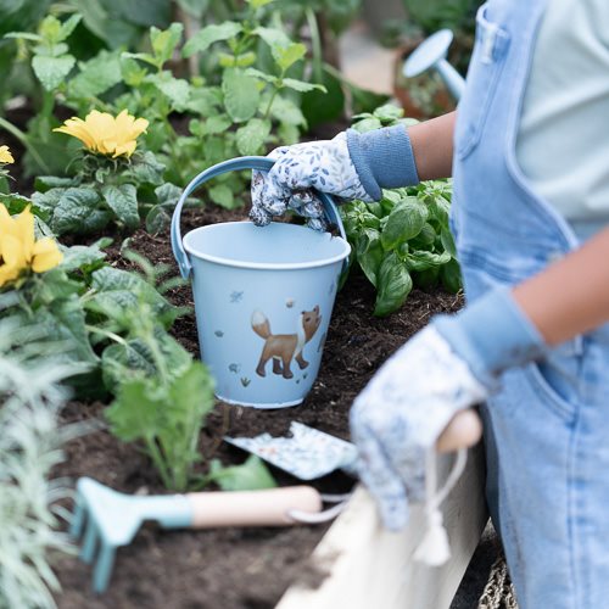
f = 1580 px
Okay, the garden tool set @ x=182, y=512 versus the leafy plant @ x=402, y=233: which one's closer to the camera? the garden tool set
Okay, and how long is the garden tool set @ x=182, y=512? approx. 192 mm
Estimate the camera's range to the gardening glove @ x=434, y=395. approx. 1059 mm
